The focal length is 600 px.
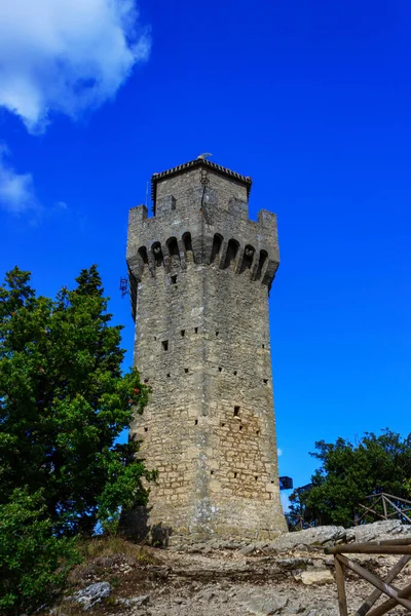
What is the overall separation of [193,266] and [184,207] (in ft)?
7.55

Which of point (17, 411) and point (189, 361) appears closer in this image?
point (17, 411)

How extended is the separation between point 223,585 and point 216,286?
33.6 ft

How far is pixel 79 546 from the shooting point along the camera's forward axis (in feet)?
48.0

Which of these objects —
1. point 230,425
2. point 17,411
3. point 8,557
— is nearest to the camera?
point 8,557

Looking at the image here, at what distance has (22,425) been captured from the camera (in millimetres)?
15266

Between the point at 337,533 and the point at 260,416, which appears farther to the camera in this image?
the point at 260,416

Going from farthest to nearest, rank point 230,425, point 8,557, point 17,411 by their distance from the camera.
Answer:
point 230,425 > point 17,411 > point 8,557

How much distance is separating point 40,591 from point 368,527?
28.6 ft

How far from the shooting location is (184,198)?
2159 centimetres

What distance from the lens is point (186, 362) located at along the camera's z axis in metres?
18.9

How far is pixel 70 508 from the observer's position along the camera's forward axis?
53.0 ft

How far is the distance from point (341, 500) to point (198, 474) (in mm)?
10060

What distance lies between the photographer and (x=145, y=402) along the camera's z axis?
17.2 meters

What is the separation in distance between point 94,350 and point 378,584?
1275cm

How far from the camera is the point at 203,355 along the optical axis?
1875 cm

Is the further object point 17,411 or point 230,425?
point 230,425

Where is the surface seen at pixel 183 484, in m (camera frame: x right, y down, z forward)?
(-0.63, 5.06, 17.25)

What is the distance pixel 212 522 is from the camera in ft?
54.1

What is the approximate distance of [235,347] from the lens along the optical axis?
19703 mm

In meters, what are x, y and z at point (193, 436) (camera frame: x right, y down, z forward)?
(-0.35, 3.80, 17.73)

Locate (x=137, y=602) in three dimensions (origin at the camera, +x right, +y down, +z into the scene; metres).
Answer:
(-1.33, 5.72, 11.67)

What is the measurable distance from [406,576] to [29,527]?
27.1 ft
